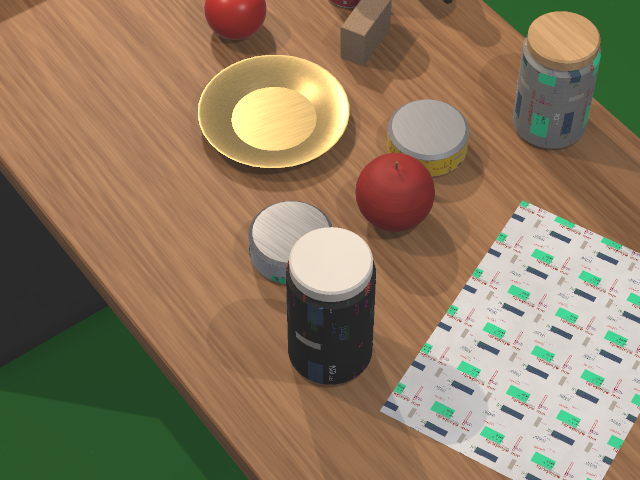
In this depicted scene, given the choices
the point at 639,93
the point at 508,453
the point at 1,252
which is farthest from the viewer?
the point at 639,93

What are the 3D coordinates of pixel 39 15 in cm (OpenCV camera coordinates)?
(-32.0, -25.6, 181.2)

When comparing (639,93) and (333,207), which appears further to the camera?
(639,93)

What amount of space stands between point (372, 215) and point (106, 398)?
3.659 feet

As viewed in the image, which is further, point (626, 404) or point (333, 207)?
point (333, 207)

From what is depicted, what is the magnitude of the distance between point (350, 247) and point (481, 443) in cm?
22.5

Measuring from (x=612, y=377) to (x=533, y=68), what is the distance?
324 mm

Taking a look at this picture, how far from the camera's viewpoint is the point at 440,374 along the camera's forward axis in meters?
1.52

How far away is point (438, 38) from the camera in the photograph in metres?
1.79

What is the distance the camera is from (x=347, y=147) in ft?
5.55

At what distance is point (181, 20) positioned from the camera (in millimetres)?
1807

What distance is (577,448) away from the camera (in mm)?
1471

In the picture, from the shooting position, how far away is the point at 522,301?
5.154ft

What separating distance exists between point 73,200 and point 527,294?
1.564 feet

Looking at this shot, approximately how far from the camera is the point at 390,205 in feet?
5.15

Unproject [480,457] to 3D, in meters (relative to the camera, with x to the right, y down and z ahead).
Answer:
(0.148, 0.200, 1.465)

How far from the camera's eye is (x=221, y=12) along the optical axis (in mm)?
1742
